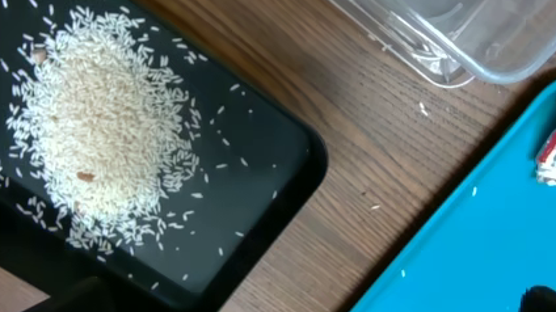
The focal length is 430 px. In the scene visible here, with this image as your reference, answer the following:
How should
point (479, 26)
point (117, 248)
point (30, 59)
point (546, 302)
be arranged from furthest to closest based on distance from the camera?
1. point (117, 248)
2. point (30, 59)
3. point (479, 26)
4. point (546, 302)

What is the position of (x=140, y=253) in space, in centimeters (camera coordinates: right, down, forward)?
(-9.7, 6.9, 31.3)

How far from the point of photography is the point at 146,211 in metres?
0.30

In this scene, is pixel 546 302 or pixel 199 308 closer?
pixel 546 302

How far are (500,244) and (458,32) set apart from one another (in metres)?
0.16

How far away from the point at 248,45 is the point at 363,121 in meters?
0.09

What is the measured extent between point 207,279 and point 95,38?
18.0 cm

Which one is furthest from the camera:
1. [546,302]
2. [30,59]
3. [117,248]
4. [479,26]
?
[117,248]

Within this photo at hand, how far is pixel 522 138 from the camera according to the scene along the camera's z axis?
27.7 centimetres

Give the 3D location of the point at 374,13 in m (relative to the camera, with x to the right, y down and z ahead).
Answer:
(0.061, -0.090, 0.264)

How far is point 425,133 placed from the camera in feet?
0.93

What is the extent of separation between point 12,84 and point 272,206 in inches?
7.30

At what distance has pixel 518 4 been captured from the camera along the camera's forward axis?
0.839 feet

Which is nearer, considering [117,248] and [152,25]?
[152,25]

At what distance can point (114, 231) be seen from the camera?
0.31m

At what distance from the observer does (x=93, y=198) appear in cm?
30.4

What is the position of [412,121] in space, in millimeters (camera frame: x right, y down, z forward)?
(91, -24, 282)

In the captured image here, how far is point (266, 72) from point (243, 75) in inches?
0.61

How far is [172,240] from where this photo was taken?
31.0 centimetres

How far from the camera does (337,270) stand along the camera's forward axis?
31.1 cm

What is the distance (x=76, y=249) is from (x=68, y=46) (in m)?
0.14

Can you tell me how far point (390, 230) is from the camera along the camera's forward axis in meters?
0.30
